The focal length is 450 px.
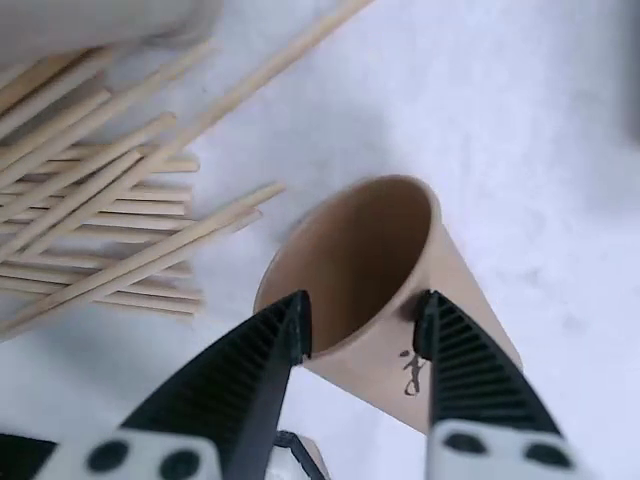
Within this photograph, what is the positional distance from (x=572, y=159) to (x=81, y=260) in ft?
0.67

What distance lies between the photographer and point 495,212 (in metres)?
0.18

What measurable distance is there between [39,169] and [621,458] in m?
0.31

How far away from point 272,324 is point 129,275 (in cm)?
11.2

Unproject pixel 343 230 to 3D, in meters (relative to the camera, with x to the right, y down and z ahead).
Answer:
(0.005, -0.004, 0.177)

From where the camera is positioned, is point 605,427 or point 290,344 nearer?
point 290,344

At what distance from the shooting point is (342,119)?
163 mm

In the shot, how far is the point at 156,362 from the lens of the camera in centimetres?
23.3

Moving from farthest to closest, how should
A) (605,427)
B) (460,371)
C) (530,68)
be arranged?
(605,427), (530,68), (460,371)

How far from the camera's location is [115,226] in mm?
191

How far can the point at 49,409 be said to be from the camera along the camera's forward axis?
0.26 meters

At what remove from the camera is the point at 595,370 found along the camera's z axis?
0.691 ft

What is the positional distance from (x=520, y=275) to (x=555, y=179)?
4.3 cm

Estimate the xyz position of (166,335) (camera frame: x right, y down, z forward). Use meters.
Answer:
(-0.081, 0.047, 0.223)

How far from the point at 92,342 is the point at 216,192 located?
0.368 ft

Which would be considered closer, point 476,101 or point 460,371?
point 460,371

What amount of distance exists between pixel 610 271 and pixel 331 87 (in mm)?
135

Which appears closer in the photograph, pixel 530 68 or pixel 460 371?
pixel 460 371

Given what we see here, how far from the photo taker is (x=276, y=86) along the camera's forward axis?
0.16 m

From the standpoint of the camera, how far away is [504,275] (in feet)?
0.62

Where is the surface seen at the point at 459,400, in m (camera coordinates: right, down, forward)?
(0.025, 0.031, 0.088)

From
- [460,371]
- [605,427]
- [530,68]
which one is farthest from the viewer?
[605,427]

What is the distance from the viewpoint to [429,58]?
152 millimetres
